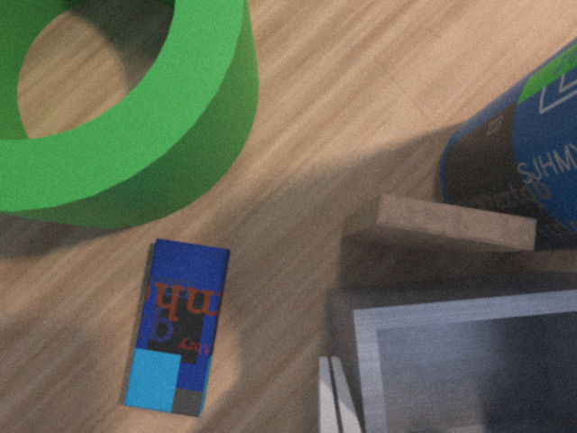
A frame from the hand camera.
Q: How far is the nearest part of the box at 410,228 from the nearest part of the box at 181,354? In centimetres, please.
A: 4 cm
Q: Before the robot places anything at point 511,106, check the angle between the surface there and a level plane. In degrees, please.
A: 90 deg
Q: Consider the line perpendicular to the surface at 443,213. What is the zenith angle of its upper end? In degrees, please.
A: 0 deg
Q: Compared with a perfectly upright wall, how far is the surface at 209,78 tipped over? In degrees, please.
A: 90 deg
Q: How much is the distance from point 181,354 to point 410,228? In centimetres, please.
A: 9 cm
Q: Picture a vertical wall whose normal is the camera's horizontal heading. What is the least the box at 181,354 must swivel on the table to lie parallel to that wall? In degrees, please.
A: 81 deg
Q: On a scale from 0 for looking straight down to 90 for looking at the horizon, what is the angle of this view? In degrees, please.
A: 7 deg
